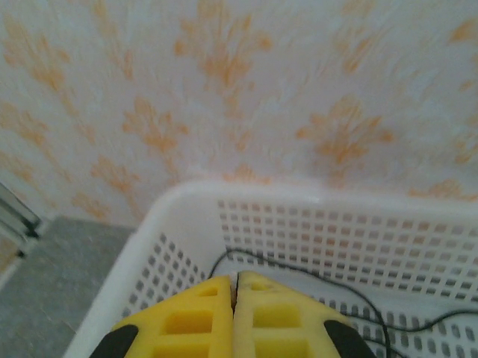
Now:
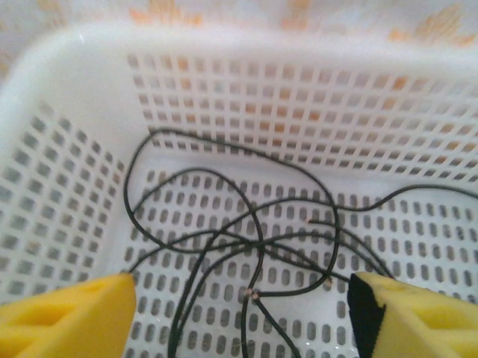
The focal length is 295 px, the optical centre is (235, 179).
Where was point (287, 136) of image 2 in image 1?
[336, 259]
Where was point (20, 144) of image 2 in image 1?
[147, 263]
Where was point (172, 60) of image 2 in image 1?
[248, 204]
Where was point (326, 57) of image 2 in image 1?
[361, 208]
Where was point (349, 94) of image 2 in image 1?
[384, 232]
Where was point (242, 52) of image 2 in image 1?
[298, 202]
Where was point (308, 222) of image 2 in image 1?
hidden
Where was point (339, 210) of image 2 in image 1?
[389, 329]
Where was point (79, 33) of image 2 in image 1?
[189, 188]
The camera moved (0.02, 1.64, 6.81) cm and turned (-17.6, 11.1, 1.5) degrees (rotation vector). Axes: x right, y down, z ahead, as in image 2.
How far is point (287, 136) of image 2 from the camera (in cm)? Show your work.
Match in image 1: (336, 259)
Lens distortion: small
Corrected for the turn = (336, 259) rotated by (17.6, -11.1, -1.5) degrees = (274, 163)
Parallax in y = 163 − 136 = 27 px
Pixels from centre = 163 − 179 = -16 px
Depth = (focal length × move down − pixels from centre × move ahead) ÷ parallax = (295 × 1.64 − (-16) × 6.81) ÷ 27 = (483.8 − (-108.96)) ÷ 27 = 592.76 ÷ 27 = 22.0 cm
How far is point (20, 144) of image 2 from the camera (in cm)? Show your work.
Match in image 1: (147, 263)
Lens distortion: small
Corrected for the turn = (147, 263) rotated by (17.6, -11.1, -1.5) degrees = (86, 176)
Parallax in x = 86 − 20 = 66 px
Pixels from centre = 86 − 235 = -149 px
Depth = (focal length × move right − pixels from centre × move ahead) ÷ parallax = (295 × 0.02 − (-149) × 6.81) ÷ 66 = (5.9 − (-1014.69)) ÷ 66 = 1020.59 ÷ 66 = 15.5 cm
